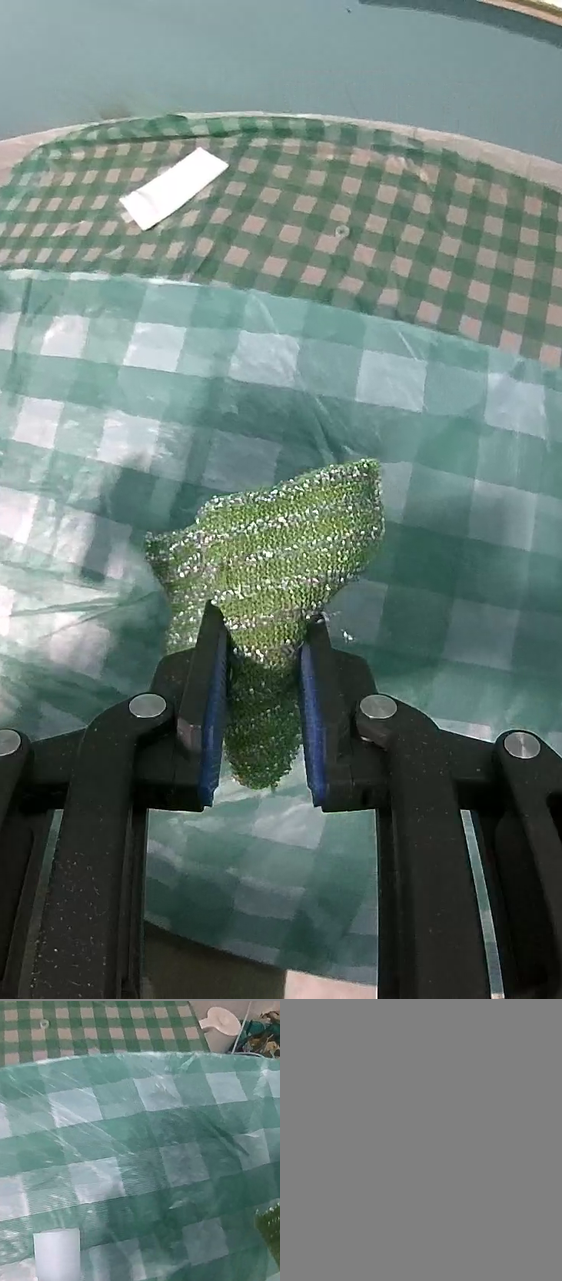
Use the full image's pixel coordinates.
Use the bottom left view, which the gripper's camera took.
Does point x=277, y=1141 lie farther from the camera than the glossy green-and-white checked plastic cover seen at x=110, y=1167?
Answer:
yes
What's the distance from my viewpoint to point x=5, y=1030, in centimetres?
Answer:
Somewhere near 62.1 cm.
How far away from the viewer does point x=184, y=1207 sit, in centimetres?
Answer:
That's 22.2 cm.
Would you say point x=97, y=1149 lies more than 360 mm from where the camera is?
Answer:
no
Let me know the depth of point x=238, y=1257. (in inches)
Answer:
Roughly 8.7 in from the viewpoint.
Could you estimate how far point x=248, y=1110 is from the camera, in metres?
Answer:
Point x=248, y=1110 sits about 0.269 m away.
